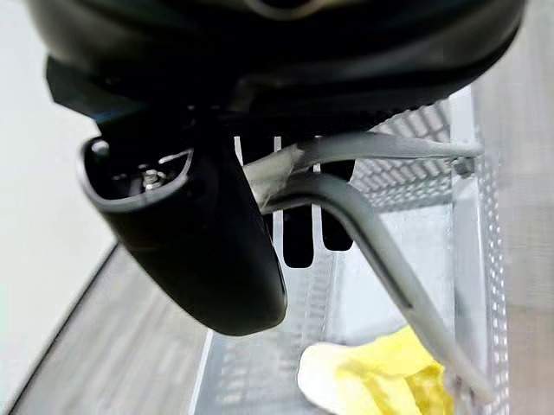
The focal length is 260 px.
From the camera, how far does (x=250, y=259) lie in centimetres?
6.7

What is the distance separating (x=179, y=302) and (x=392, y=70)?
0.073 metres

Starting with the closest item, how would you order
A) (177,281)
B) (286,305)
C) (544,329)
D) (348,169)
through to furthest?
(177,281) < (286,305) < (348,169) < (544,329)

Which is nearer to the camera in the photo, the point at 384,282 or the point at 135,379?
the point at 384,282

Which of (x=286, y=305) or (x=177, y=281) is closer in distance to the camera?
(x=177, y=281)

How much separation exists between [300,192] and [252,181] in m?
0.018

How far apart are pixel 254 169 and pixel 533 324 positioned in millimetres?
649

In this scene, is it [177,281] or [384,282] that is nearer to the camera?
[177,281]

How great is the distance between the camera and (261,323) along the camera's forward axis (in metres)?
0.081

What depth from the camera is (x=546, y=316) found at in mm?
468

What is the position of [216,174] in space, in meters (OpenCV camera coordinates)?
(-0.013, -0.009, 0.057)

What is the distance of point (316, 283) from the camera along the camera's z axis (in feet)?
1.294

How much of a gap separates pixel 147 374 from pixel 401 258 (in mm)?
1204

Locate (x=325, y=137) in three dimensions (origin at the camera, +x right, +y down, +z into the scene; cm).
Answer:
(1.6, -2.6, 8.5)

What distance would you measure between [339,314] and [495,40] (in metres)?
0.367

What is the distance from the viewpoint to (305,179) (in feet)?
0.305

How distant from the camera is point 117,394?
1.047 m

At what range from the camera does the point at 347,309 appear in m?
0.370

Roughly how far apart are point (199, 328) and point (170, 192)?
41.73 inches

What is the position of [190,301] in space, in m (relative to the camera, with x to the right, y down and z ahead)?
(-0.023, 0.023, 0.070)

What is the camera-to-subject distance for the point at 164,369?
0.970 meters

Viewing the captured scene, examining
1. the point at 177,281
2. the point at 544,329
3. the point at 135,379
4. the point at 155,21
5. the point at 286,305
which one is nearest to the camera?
the point at 155,21

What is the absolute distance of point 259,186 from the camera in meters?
0.095
